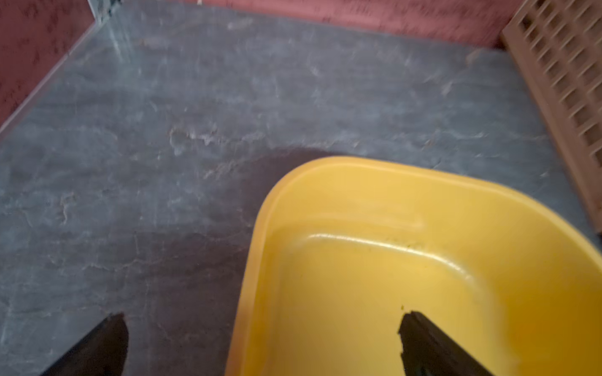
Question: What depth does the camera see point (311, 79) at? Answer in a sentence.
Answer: The camera sees point (311, 79) at a depth of 29.0 centimeters.

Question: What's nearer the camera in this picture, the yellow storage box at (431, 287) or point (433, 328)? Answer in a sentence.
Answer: Of the yellow storage box at (431, 287) and point (433, 328), the camera is closer to point (433, 328).

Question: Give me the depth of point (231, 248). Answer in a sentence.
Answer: The range from the camera to point (231, 248) is 18.9 centimeters.

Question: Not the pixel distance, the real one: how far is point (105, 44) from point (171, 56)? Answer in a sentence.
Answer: Measured point to point, point (105, 44) and point (171, 56) are 7.5 centimeters apart.

